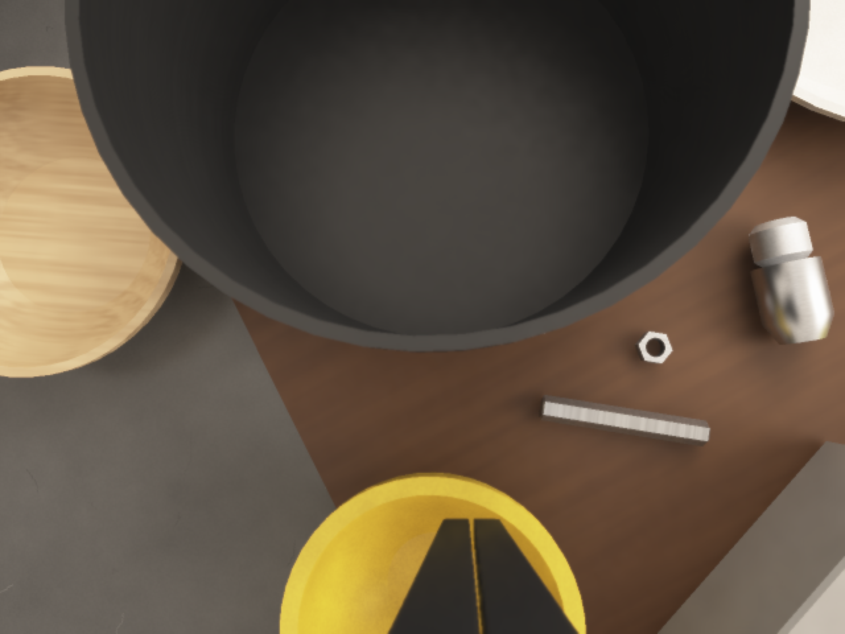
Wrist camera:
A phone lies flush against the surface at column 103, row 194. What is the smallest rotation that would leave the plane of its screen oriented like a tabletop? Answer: 0°
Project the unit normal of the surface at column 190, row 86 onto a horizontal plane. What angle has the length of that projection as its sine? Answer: 87°
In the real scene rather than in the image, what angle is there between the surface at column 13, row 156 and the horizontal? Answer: 36°
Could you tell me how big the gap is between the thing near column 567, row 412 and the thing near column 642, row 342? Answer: 0.6 inches
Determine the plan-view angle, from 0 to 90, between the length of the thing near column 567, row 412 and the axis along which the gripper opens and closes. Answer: 9°
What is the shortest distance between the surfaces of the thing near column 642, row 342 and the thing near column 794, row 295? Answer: 1.1 inches
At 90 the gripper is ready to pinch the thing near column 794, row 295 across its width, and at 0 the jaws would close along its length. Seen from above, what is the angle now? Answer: 80°
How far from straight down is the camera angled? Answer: 5°
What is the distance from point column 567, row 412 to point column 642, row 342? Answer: 1.3 inches
